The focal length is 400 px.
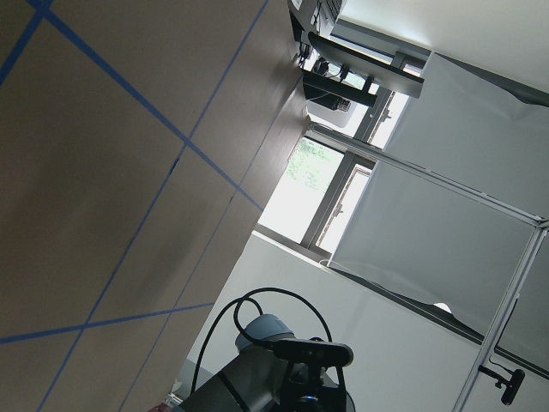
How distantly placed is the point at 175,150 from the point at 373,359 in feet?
7.010

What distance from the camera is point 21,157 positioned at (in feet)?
1.468

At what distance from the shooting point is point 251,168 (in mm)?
1150

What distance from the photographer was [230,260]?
4.496 ft

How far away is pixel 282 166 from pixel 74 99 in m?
0.999

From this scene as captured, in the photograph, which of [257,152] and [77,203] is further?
[257,152]

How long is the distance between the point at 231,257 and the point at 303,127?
53.8 centimetres

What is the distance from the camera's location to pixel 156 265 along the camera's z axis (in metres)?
0.882

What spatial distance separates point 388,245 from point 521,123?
1231 mm

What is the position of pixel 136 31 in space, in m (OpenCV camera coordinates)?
(-0.180, -0.230, 0.519)

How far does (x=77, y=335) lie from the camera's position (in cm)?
72.0

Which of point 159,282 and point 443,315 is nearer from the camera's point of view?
point 159,282

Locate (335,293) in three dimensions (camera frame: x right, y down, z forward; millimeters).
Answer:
(385, 538, 2504)

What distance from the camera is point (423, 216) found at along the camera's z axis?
2599mm

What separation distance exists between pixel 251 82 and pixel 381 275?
1970mm

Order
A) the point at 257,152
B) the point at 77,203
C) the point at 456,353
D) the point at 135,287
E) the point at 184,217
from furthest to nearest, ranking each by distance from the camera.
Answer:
the point at 456,353 → the point at 257,152 → the point at 184,217 → the point at 135,287 → the point at 77,203

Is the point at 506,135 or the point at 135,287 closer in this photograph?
the point at 135,287

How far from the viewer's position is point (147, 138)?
646mm

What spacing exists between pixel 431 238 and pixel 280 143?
1.668 metres

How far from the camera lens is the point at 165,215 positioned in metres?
0.817

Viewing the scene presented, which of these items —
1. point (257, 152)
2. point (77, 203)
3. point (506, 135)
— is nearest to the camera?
point (77, 203)

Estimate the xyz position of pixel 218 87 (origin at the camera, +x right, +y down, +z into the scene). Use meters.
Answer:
(-0.109, -0.233, 0.774)

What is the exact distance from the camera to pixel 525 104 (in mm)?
2682
